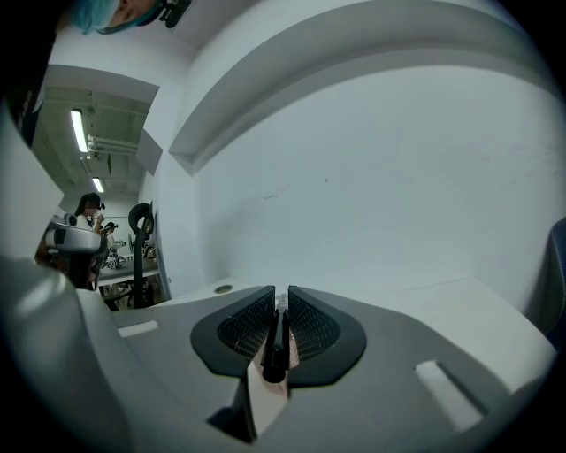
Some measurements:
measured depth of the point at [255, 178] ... 45 cm
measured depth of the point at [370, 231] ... 27 cm
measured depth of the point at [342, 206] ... 30 cm
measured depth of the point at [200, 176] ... 67 cm
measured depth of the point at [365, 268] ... 28 cm
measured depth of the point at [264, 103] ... 41 cm
